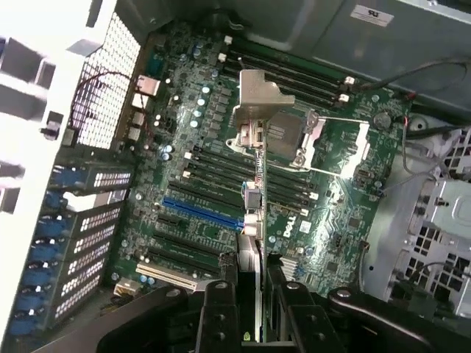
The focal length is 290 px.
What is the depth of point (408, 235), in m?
0.36
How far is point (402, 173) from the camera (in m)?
0.35
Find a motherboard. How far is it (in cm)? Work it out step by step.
Position in the image: (333, 143)
Opposite edges: (125, 145), (374, 213)
Size in pixels = √((374 - 125)² + (213 - 145)²) = 258 px
Physical size ≈ 30.0 cm
Depth = focal length × physical size / size in pixels = 290 × 30.0 / 258 = 33.7 cm
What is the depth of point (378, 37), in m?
0.25
